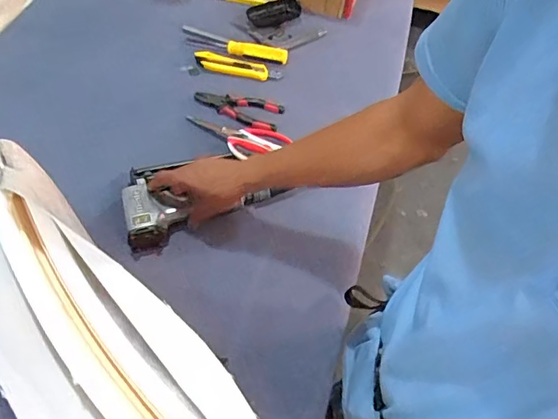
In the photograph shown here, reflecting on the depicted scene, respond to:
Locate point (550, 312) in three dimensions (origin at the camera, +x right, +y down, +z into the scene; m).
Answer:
(0.146, 0.056, 0.239)

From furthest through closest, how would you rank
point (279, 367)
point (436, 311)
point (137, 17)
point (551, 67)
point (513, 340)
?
point (137, 17), point (279, 367), point (436, 311), point (513, 340), point (551, 67)

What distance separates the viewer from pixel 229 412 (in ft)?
1.164

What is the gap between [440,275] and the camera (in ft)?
1.119

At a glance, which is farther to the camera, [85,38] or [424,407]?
[85,38]

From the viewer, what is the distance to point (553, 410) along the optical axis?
247 mm

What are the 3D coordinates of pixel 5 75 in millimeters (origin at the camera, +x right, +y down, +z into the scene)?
(-451, -221, 776)

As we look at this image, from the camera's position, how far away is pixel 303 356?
608 millimetres

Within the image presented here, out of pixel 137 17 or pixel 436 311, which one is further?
pixel 137 17

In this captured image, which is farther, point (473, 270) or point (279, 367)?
point (279, 367)

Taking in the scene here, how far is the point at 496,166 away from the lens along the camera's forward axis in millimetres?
266

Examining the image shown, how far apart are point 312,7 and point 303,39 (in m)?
0.096

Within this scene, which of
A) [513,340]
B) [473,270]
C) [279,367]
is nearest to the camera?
[513,340]

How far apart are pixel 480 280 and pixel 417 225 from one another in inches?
51.93

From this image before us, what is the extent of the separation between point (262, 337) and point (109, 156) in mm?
381

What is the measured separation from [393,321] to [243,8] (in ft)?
2.487

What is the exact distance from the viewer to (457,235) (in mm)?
315

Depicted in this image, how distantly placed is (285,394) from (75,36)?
0.716m

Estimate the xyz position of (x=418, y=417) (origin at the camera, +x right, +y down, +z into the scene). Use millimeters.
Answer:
(111, 166, 357)

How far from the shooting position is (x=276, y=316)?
638mm

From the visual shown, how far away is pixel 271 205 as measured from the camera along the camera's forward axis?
28.20 inches

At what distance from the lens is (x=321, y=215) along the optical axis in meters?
0.717

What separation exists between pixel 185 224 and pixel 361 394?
0.345 m
